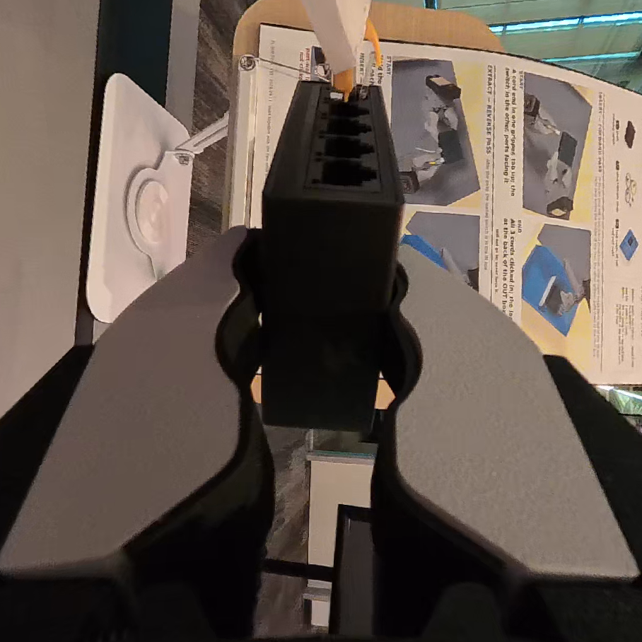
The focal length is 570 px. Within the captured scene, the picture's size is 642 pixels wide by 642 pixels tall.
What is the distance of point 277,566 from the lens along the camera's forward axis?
1.100m

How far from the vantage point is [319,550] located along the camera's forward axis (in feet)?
14.135

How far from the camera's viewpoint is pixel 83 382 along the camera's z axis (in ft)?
0.280

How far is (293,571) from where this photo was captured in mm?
1092

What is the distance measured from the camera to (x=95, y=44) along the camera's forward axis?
0.473 meters

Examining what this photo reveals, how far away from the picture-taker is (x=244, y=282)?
10.8cm

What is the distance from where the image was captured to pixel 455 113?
0.475 m

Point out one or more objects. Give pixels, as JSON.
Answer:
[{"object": "yellow plug", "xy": [354, 84]}]

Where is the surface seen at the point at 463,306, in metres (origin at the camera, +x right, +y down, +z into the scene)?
(0.026, -0.003, 0.104)

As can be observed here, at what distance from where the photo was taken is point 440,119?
473mm
